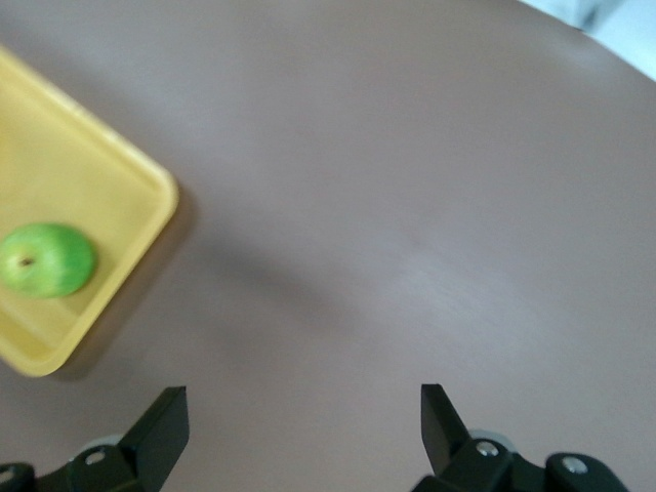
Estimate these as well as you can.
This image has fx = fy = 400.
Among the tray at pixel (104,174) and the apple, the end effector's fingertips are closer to the apple.
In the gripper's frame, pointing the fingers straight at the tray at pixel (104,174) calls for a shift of 245 mm to the left and 109 mm up.
